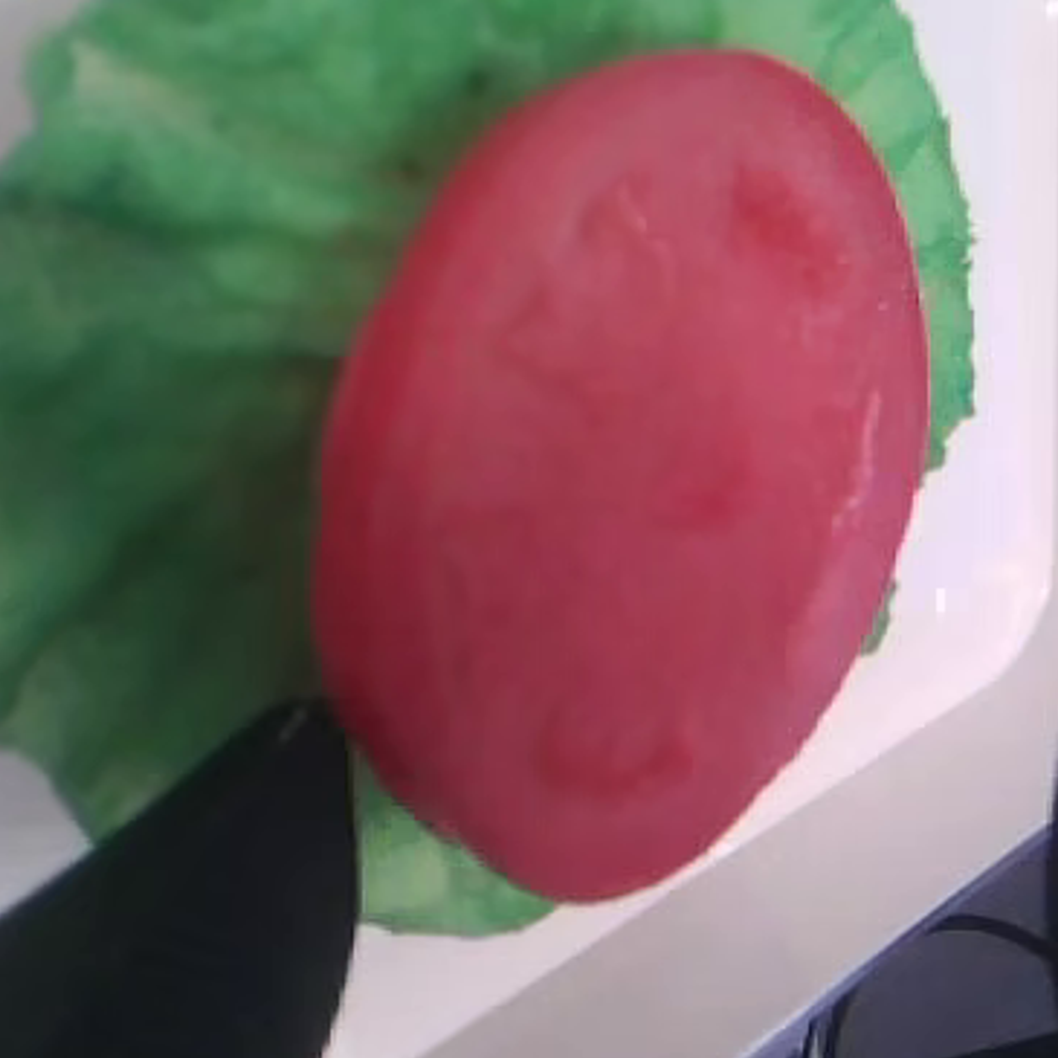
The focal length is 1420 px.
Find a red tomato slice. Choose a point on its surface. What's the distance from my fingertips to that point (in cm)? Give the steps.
Where the fingertips would meet: at (708, 759), depth ~ 12.1 cm
Red tomato slice: at (624, 459), depth ~ 13.0 cm
Forward = object depth - fingertip depth = 13.0 - 12.1 = 0.9 cm
Right of the fingertips ~ -0.8 cm
Down from the fingertips ~ -2.5 cm
Straight-line distance = sqrt(forward**2 + right**2 + down**2) = sqrt(0.9**2 + (-0.8)**2 + (-2.5)**2) = 2.8 cm
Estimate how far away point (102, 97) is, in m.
0.10
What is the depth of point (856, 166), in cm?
14.3
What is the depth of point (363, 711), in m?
0.12
